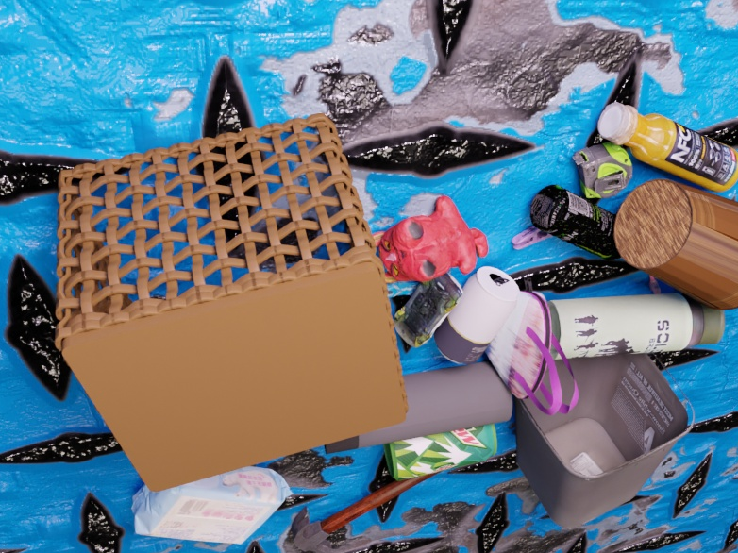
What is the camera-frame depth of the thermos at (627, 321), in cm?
112.0
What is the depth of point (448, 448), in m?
1.140
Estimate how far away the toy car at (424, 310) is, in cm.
100.0
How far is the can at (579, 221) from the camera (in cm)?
98.4
